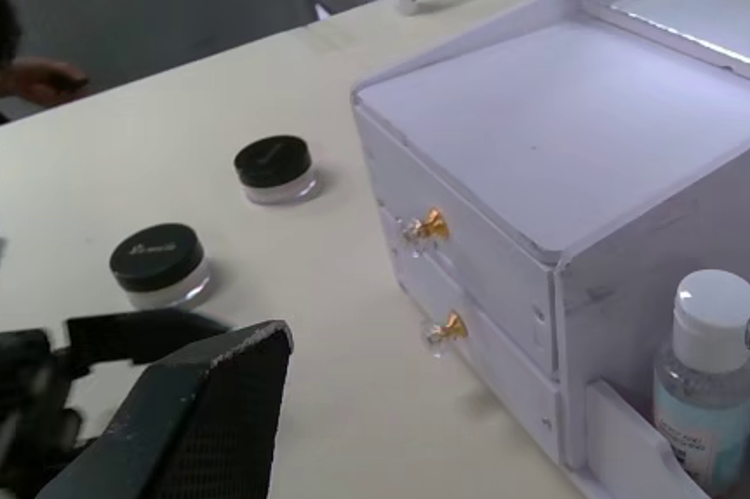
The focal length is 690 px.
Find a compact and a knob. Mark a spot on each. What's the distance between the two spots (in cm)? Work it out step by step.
Compact: at (160, 268), depth: about 39.8 cm
Knob: at (420, 232), depth: about 28.0 cm
Difference in the image plane: about 15.7 cm
Depth difference = 39.8 - 28.0 = 11.8 cm
Distance = sqrt(difference in the image plane^2 + depth difference^2) = sqrt(15.7^2 + 11.8^2) = 19.6 cm
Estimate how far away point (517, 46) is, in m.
0.330
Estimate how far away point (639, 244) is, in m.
0.216
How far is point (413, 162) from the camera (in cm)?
28.1
